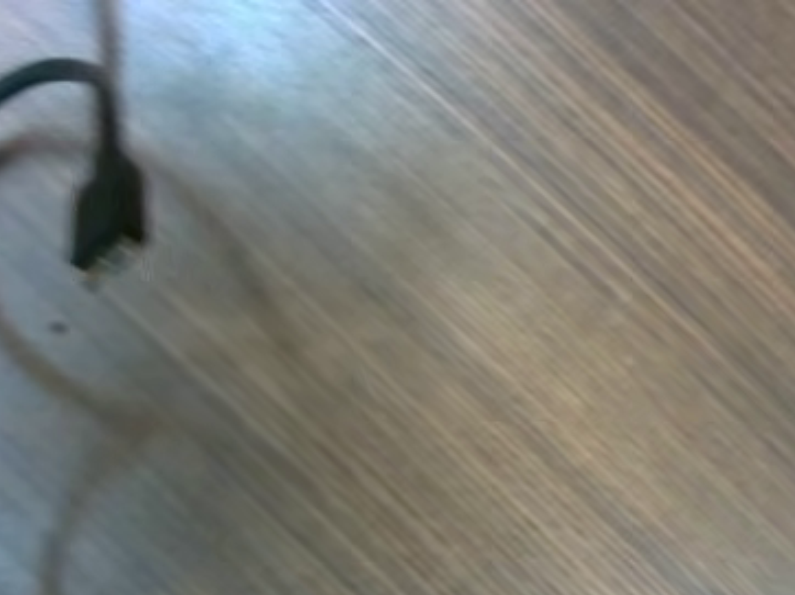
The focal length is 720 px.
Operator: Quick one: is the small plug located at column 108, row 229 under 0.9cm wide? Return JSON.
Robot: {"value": false}
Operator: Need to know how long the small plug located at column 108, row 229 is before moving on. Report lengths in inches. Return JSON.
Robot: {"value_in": 1.4}
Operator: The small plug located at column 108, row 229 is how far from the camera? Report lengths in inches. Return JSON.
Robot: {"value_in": 8.2}
